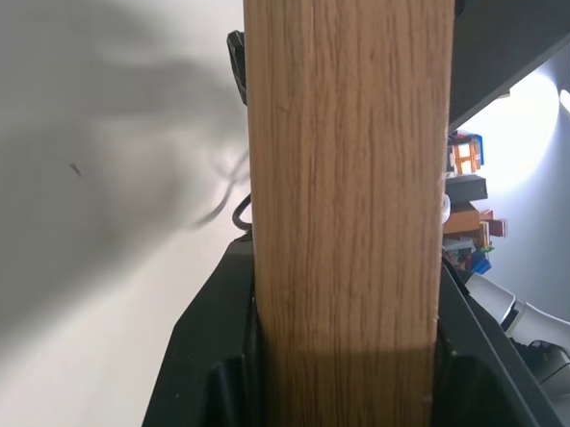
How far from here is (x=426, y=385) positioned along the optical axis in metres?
0.061

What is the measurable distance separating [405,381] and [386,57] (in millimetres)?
50

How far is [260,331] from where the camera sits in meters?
0.063

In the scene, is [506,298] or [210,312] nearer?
[210,312]

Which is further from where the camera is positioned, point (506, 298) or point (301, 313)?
point (506, 298)

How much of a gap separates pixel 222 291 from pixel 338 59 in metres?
0.043

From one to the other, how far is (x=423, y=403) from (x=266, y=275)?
3.3cm

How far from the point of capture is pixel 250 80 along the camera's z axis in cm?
6.1

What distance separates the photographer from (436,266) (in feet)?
0.190

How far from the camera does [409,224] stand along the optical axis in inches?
2.23

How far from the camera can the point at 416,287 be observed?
0.058 m

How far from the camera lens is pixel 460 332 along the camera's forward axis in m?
0.060

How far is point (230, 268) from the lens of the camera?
76mm

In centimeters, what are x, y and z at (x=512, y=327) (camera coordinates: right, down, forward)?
(20.0, 10.1, 33.1)

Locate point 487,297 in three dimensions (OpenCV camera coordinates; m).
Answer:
(0.180, 0.075, 0.334)

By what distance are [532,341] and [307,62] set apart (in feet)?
1.217

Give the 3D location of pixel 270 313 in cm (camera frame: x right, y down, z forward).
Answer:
(-0.2, 1.6, 6.1)

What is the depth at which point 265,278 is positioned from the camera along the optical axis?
6.1 centimetres

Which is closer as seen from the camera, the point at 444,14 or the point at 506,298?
the point at 444,14
